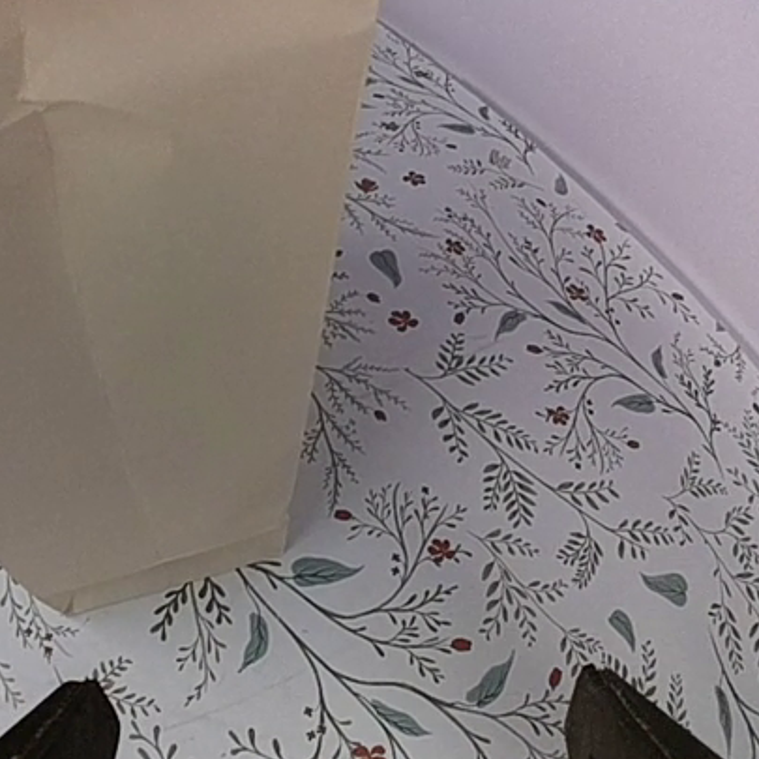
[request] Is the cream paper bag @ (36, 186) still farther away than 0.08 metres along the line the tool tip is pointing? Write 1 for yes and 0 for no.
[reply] 0
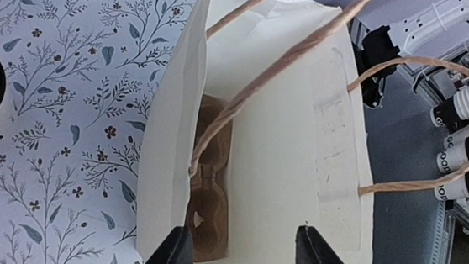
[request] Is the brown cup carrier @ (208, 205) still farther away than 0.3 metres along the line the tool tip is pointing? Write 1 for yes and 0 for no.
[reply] 0
